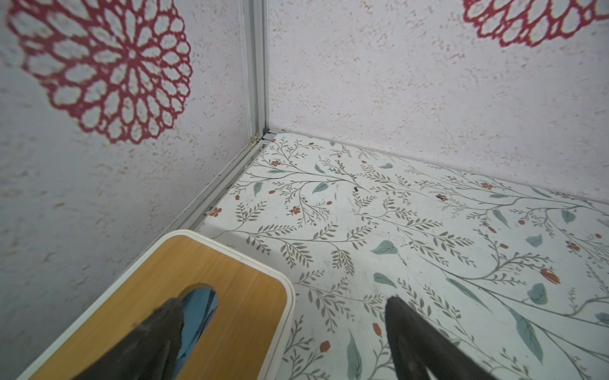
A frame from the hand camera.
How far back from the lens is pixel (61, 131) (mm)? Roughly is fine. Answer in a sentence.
It's about 182 mm away.
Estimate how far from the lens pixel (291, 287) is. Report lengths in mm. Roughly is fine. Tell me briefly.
158 mm or so.
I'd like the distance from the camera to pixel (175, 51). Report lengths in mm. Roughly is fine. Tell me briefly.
Maybe 265 mm.
